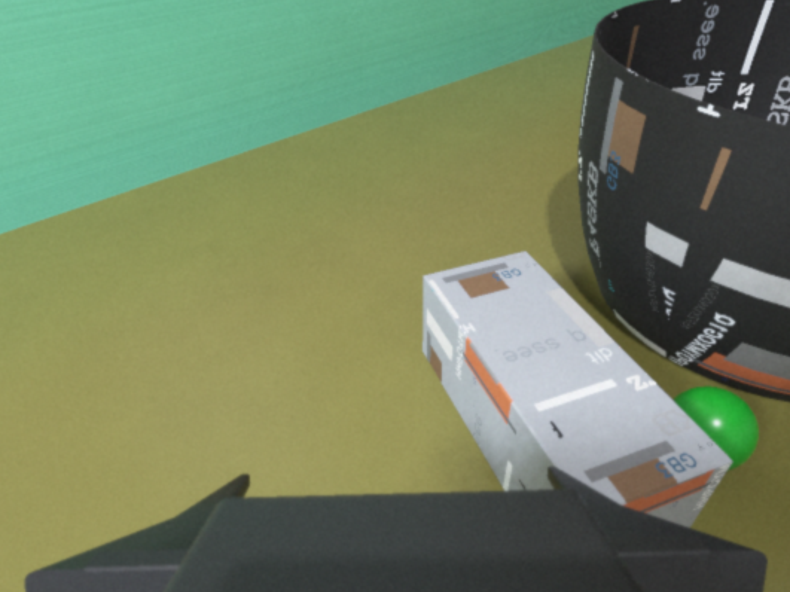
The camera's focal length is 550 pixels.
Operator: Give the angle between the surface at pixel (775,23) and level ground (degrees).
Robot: 89
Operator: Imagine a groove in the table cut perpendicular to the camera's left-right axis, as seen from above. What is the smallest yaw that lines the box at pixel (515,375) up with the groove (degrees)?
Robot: 19
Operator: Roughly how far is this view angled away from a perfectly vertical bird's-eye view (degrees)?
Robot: 52
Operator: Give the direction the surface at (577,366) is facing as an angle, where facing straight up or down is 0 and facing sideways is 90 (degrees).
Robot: 0
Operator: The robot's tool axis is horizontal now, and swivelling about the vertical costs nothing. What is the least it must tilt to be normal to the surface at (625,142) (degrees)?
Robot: 3
